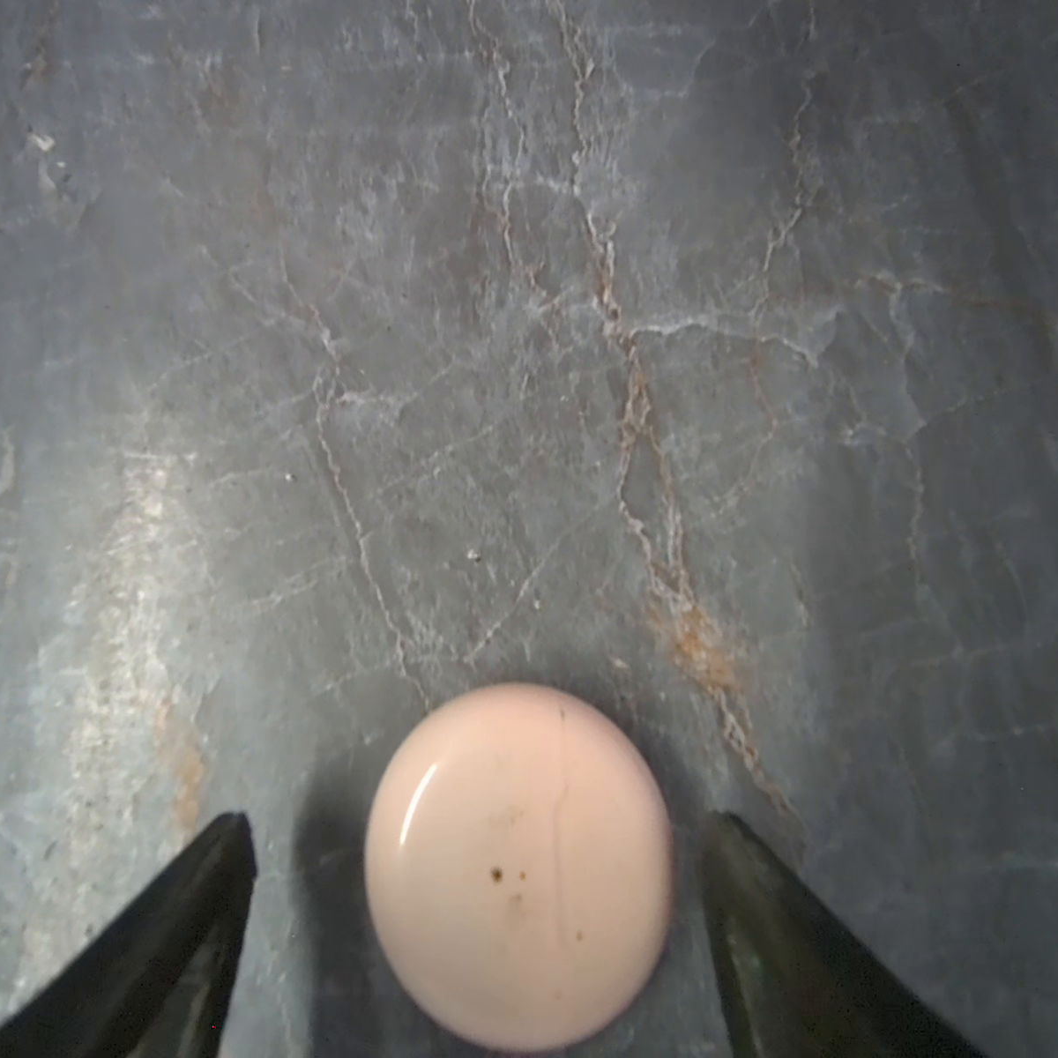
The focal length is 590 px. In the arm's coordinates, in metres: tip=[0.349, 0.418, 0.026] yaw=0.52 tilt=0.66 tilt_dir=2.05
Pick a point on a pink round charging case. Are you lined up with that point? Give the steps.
Pink round charging case: at (517, 879)
Going straight down, the gripper lands at: (471, 852)
Error right in the image ≈ 0.007 m
Error up in the image ≈ -0.003 m
Image right, in the arm's axes = (cos(yaw), sin(yaw)) = (cos(0.52), sin(0.52)) = (0.868, 0.497)
Image up, in the arm's axes = (-sin(yaw), cos(yaw)) = (-0.497, 0.868)
Move = error right × image right + error up × image up = 0.007 × (0.868, 0.497) + (-0.003) × (-0.497, 0.868) = (0.008, 0.001) m
Target = tip + move = (0.349, 0.418) + (0.008, 0.001) = (0.357, 0.419) m
Length of the move = √(0.008² + 0.001²) = 0.008 m
Lined up (within 0.02 m)? 0.008 < 0.02, so yes
